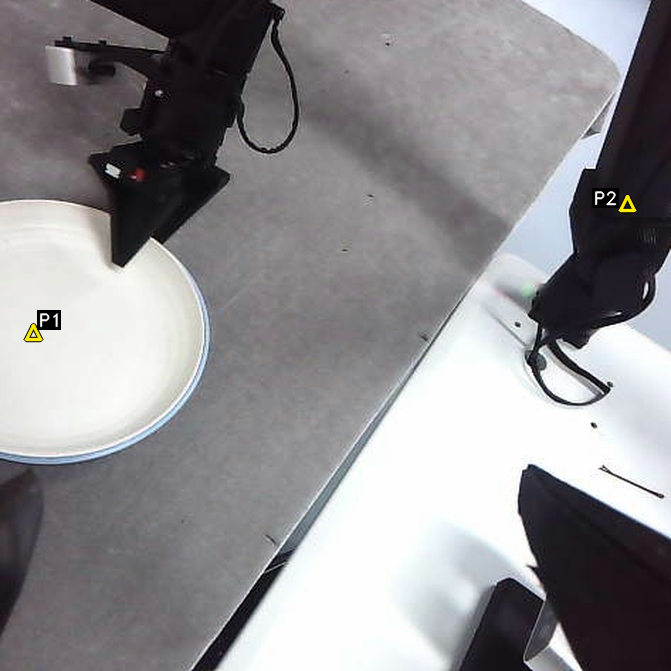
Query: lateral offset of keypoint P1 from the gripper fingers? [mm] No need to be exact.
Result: 178 millimetres left
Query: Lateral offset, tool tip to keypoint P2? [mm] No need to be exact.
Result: 249 millimetres right
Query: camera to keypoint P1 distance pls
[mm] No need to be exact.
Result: 457 millimetres
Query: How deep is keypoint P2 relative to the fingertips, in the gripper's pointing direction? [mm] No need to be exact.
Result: 368 millimetres
